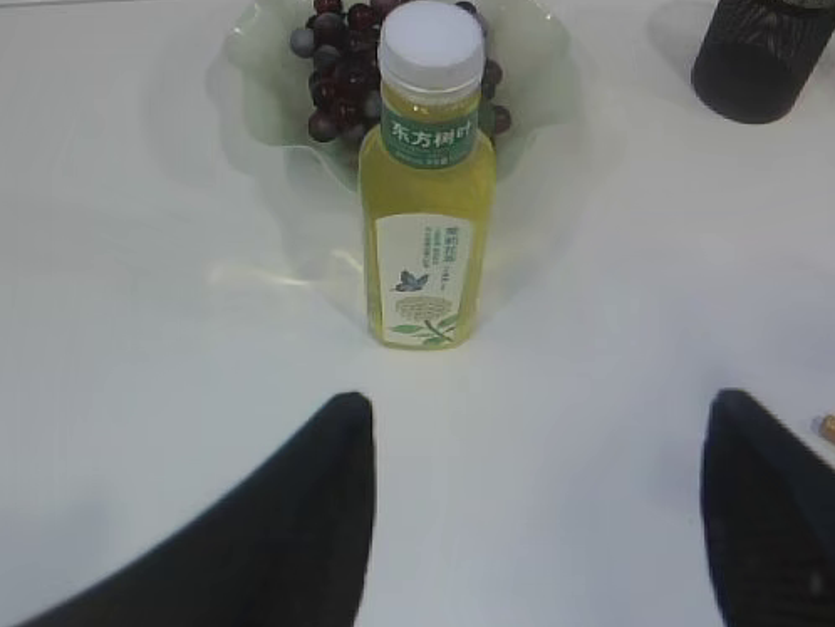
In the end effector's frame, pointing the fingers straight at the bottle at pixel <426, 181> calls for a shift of 4.5 centimetres to the left and 3.4 centimetres down.
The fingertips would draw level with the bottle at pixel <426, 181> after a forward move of 23.3 centimetres.
